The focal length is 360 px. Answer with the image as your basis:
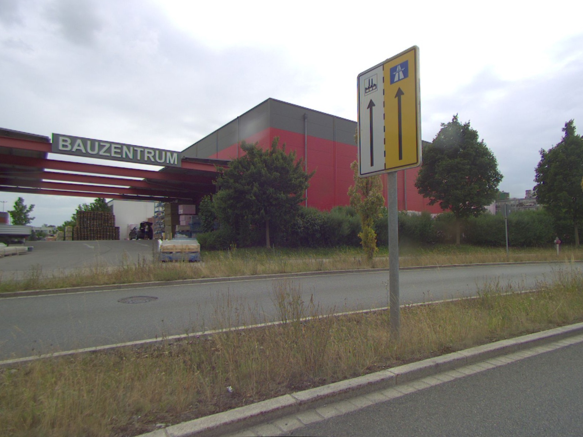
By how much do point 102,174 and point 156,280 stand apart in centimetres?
2575

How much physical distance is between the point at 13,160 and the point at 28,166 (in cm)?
482

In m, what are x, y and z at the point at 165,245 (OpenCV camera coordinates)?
(-5.65, 1.18, 15.98)

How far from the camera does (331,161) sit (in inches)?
1300

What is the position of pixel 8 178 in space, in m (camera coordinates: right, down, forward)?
(-24.94, -3.35, 31.24)

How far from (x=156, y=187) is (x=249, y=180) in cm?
2298

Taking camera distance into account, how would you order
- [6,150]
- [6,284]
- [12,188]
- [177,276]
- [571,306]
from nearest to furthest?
[571,306], [6,284], [177,276], [6,150], [12,188]

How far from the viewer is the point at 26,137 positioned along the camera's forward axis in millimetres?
19774

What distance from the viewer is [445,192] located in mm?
27759

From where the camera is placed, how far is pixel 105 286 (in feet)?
27.3

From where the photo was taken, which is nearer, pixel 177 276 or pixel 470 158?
pixel 177 276

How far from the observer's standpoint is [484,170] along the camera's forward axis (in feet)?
81.0

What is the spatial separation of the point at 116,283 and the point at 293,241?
46.2ft

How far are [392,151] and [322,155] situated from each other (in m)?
27.8

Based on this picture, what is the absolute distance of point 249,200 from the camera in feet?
64.5

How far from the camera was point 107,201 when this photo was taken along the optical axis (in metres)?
60.9

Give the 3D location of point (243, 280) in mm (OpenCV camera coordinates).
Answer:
(-1287, 1580, 9508)

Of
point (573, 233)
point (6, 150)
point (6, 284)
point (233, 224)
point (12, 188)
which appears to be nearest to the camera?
point (6, 284)

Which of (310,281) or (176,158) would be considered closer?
(310,281)

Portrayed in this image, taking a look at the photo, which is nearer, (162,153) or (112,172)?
(162,153)

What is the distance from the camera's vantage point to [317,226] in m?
21.6

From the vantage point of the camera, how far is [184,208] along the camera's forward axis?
33746 mm

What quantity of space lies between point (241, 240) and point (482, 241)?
61.5ft
